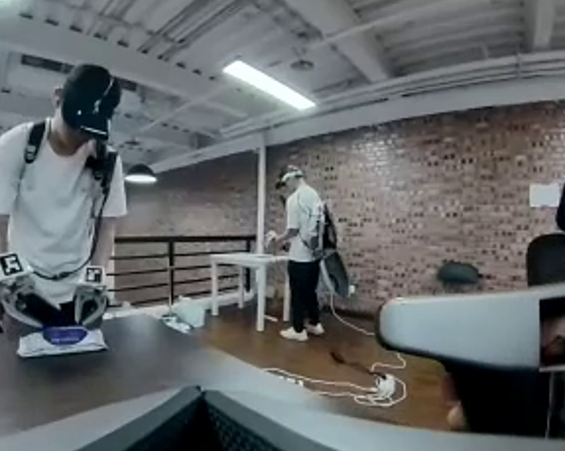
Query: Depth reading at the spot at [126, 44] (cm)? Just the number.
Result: 260
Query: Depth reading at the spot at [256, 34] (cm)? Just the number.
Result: 277
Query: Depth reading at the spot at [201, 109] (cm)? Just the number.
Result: 440
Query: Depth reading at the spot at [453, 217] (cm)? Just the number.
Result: 327
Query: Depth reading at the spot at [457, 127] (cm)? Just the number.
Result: 327
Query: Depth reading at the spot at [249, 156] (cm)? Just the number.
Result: 493
